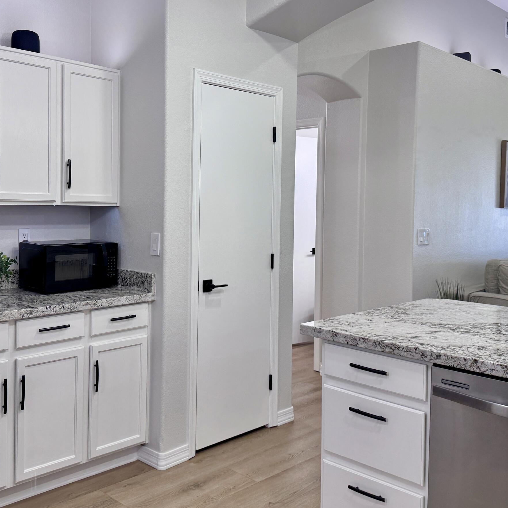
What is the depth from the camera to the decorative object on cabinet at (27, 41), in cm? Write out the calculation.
Edge pixels: (11, 41), (39, 41)
Physical size parallel to the image plane: about 15.0 cm
Apparent size = 39 - 11 = 28 px
Focal length: about 600 px
Depth = focal length * physical size / apparent size = 600 * 15.0 / 28 = 321.4 cm
